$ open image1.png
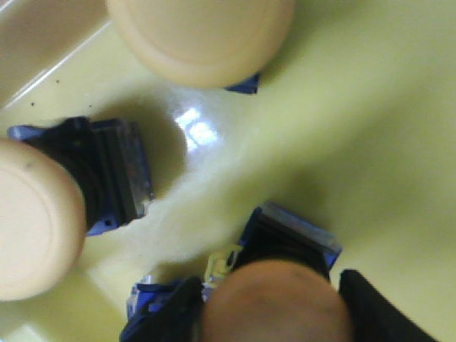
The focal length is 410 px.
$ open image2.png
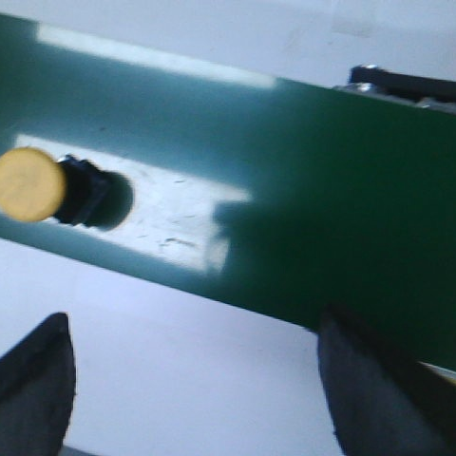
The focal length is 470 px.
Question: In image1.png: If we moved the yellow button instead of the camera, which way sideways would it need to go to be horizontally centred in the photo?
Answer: right

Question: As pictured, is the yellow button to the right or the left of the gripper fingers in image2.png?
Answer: left

